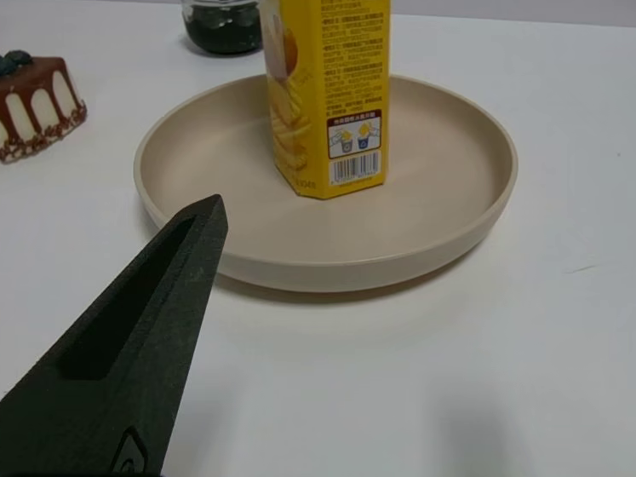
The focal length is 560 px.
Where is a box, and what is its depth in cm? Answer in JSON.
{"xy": [328, 71], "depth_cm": 27.9}
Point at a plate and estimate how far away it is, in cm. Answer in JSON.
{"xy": [434, 206], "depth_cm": 32.7}
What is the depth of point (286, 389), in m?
0.231
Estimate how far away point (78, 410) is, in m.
0.073
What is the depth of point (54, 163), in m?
0.357
